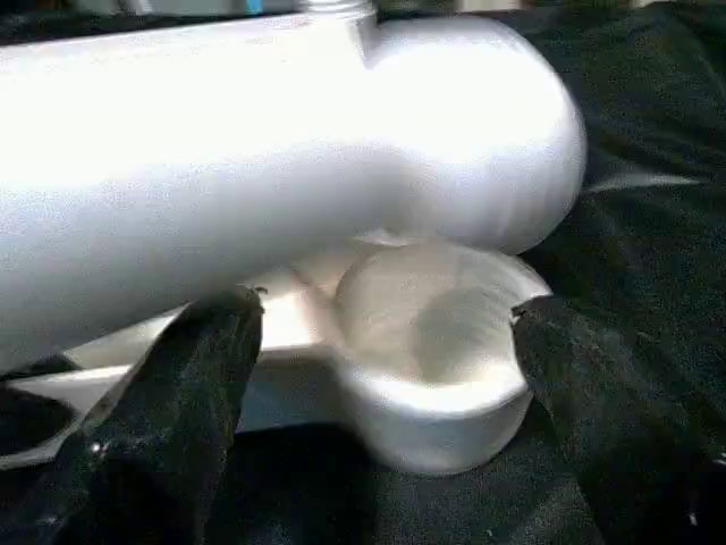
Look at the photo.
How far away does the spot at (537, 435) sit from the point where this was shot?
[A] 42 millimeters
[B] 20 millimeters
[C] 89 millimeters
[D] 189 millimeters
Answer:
[D] 189 millimeters
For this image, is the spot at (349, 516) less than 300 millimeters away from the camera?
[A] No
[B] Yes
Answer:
[B] Yes
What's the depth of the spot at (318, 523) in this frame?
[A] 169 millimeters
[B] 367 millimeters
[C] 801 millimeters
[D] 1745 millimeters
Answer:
[A] 169 millimeters
